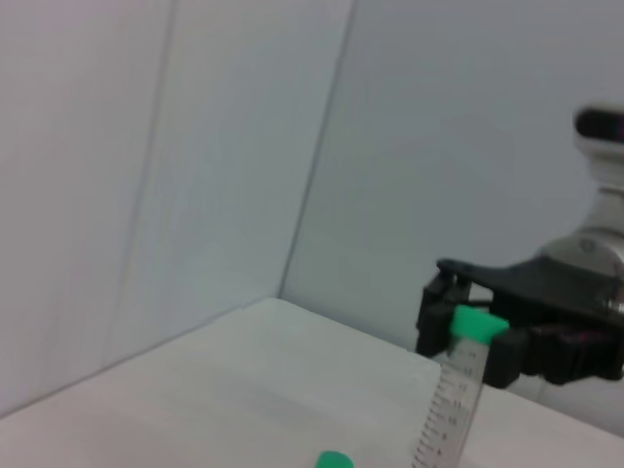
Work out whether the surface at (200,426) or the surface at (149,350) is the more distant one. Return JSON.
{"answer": "surface at (149,350)"}
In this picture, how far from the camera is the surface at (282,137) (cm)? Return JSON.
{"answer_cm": 78.2}
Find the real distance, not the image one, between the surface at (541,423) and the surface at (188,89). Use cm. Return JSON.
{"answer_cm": 56.9}
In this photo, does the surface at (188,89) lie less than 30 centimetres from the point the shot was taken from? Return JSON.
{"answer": false}
